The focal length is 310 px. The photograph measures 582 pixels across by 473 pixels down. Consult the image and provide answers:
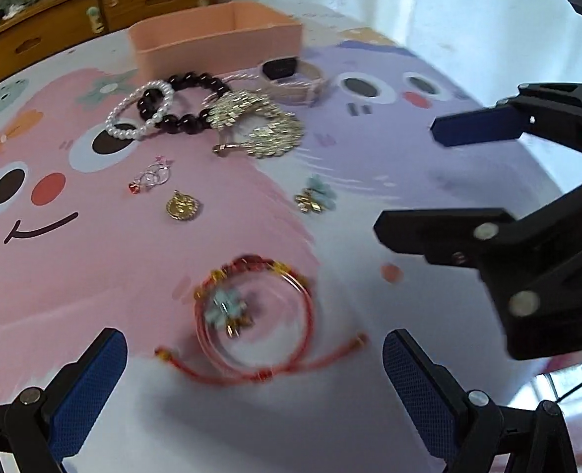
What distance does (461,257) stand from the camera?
79 millimetres

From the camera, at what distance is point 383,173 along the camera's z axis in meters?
0.22

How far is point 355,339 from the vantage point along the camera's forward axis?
149 millimetres

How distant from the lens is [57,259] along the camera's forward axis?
15.1cm

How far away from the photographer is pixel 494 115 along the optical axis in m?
0.12

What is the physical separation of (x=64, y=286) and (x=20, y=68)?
914mm

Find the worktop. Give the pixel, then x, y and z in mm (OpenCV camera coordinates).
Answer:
(204, 455), at (-36, 100, 109)

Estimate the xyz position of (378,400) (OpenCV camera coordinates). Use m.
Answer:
(0.046, 0.081, 0.133)

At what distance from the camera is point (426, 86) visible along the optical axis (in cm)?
32.2

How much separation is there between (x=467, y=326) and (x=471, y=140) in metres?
0.11

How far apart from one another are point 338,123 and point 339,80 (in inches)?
3.36

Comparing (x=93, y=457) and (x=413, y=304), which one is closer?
(x=93, y=457)

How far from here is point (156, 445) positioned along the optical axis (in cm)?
10.8

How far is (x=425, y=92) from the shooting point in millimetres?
311

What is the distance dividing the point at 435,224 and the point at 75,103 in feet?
1.12

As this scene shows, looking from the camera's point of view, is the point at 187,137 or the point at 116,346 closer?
the point at 116,346

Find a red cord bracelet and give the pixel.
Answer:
(253, 321)

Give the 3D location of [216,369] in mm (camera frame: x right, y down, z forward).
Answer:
(-35, 64, 133)

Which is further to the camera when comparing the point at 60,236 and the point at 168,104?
the point at 168,104
